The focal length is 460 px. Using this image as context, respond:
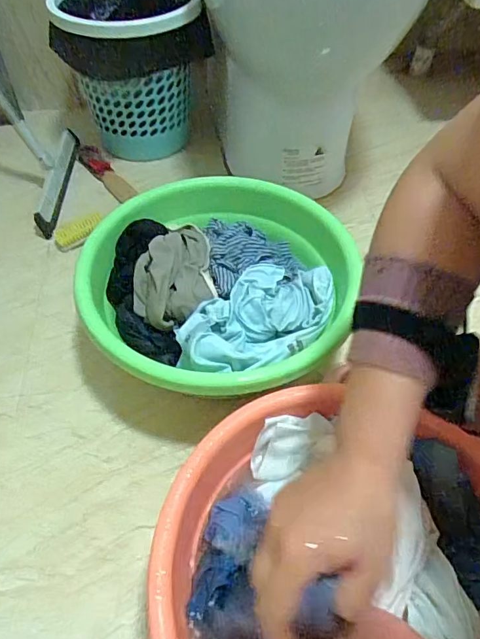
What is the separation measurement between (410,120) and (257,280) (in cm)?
70.9

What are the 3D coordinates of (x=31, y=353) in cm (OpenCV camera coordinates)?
(-29.8, 4.9, 65.5)

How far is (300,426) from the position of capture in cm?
48.8

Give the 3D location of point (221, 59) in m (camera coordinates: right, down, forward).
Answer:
(-0.034, -0.460, 0.799)

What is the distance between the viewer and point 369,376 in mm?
330

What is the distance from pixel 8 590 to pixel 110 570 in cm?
10.4

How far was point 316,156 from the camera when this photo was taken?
0.803m

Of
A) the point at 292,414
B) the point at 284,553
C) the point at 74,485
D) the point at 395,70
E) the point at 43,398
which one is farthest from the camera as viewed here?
the point at 395,70

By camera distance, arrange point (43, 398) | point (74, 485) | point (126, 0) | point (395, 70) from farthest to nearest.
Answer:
point (395, 70), point (126, 0), point (43, 398), point (74, 485)

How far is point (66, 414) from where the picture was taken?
0.598 meters

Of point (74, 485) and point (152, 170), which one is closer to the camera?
point (74, 485)

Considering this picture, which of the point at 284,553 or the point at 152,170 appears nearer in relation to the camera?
the point at 284,553

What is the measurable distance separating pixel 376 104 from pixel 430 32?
0.581ft

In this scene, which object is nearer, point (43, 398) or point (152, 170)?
point (43, 398)

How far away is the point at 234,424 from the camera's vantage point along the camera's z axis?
0.472m

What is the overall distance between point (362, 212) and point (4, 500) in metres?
0.730

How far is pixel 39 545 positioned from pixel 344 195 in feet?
2.417

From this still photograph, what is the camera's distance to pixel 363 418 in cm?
32.9

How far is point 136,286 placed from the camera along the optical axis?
1.991ft

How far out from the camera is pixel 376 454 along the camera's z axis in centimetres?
32.5

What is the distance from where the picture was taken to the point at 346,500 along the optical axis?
0.315 m

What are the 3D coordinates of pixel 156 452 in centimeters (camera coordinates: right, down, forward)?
(-10.3, 16.5, 57.4)

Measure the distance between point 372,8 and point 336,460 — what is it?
54.8cm
